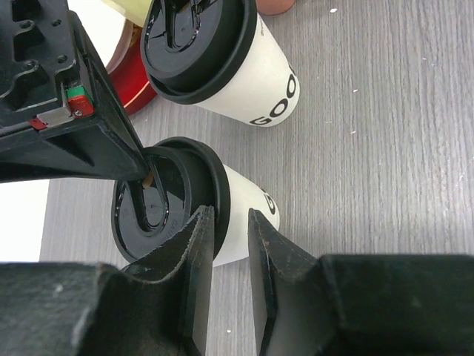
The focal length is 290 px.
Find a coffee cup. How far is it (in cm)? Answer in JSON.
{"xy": [215, 58], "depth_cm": 16.7}
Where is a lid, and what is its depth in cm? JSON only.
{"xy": [191, 35], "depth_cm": 17.3}
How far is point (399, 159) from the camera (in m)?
0.210
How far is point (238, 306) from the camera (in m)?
0.267
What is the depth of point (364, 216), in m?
0.218
